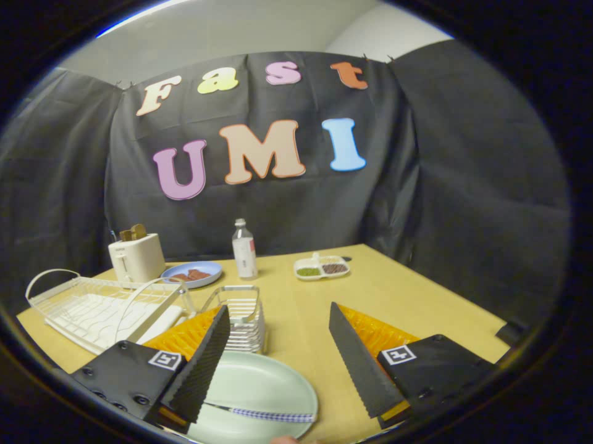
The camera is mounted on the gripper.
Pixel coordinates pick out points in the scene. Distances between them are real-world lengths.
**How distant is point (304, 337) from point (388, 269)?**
It's about 15 inches.

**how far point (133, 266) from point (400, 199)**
About 44 inches.

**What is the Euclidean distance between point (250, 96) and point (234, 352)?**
That's roughly 45 inches.

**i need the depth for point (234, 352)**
I'd estimate 9 inches.

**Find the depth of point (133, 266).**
The camera is 18 inches from point (133, 266).

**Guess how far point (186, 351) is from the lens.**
I'd estimate 3 inches.

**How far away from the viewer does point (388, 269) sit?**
Its depth is about 21 inches.

